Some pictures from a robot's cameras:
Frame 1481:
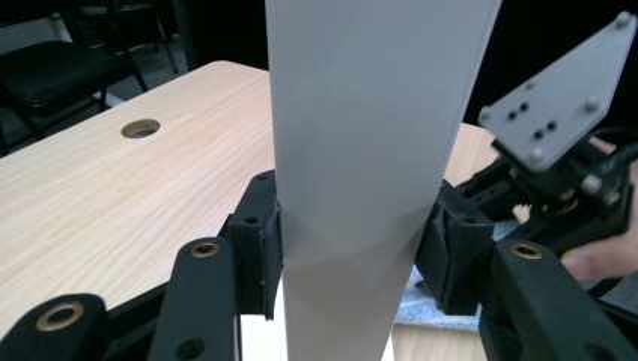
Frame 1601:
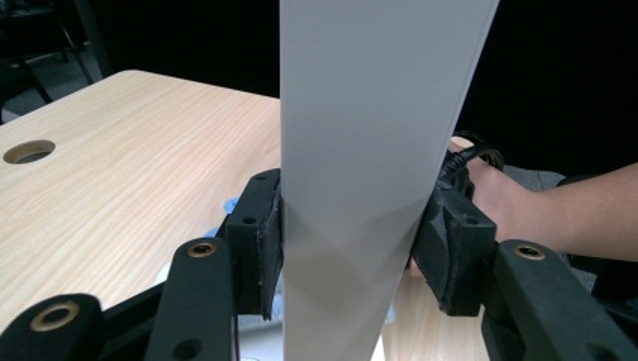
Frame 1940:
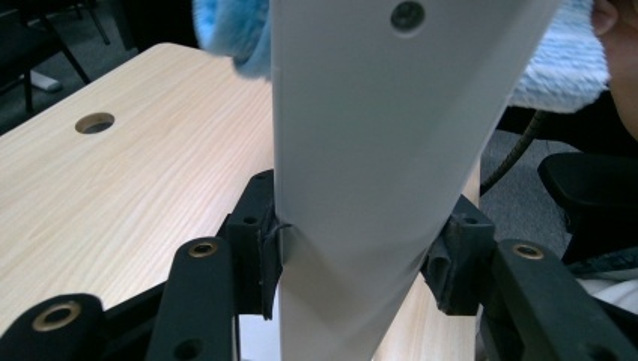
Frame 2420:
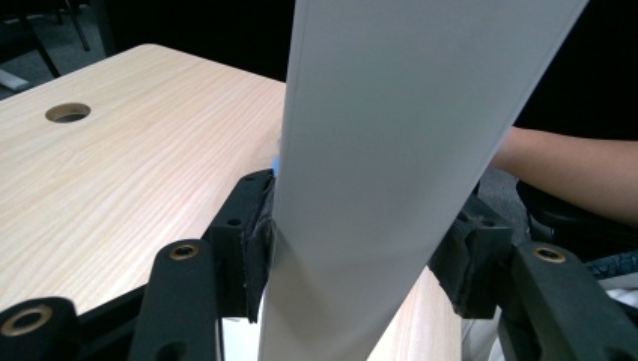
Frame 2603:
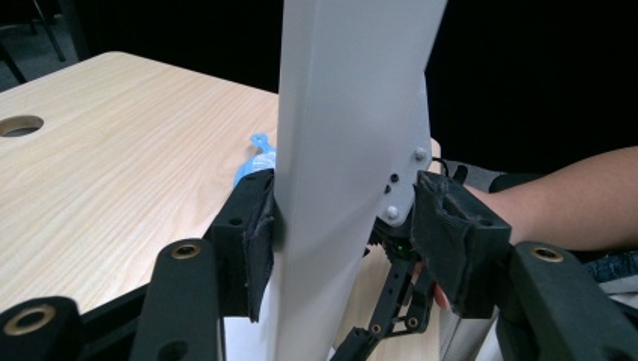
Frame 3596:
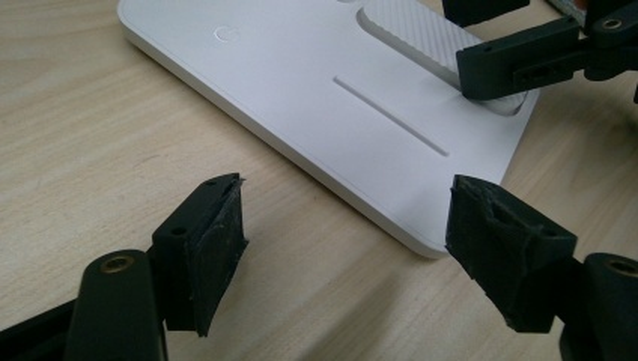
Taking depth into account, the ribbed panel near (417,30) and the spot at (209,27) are 9.6 cm apart.
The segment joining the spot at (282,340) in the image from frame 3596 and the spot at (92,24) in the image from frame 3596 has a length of 15.3 cm.
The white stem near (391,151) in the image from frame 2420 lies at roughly 6.9 cm from the camera.
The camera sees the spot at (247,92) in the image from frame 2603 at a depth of 53.9 cm.
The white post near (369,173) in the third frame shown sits 7.1 cm from the camera.
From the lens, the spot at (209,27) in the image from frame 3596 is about 13.5 cm away.
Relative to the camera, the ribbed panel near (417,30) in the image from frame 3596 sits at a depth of 15.8 cm.
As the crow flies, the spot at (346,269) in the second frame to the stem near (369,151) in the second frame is 4.2 cm.
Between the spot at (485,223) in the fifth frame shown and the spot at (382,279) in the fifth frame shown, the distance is 24.5 cm.
